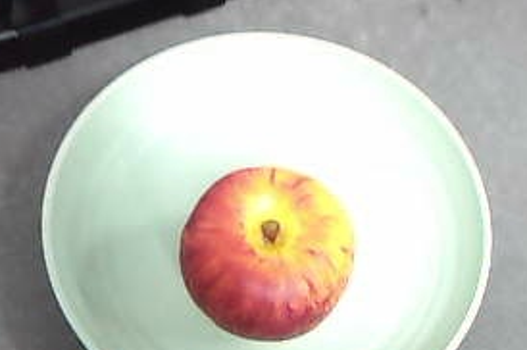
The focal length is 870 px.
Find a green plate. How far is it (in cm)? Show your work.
Location: (216, 104)
Edges: (51, 286), (477, 172)
Apparent size = √((477 − 51)² + (286 − 172)²) = 441 px
Physical size ≈ 19.9 cm
Distance from the camera = focal length × physical size / apparent size = 870 × 19.9 / 441 = 39.3 cm
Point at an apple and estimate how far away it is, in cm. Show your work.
Location: (268, 243)
Edges: (179, 253), (352, 253)
Apparent size = 352 − 179 = 173 px
Physical size ≈ 6.9 cm
Distance from the camera = focal length × physical size / apparent size = 870 × 6.9 / 173 = 34.7 cm
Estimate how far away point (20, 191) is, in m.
0.41
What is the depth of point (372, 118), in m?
0.44
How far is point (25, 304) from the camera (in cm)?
38.2
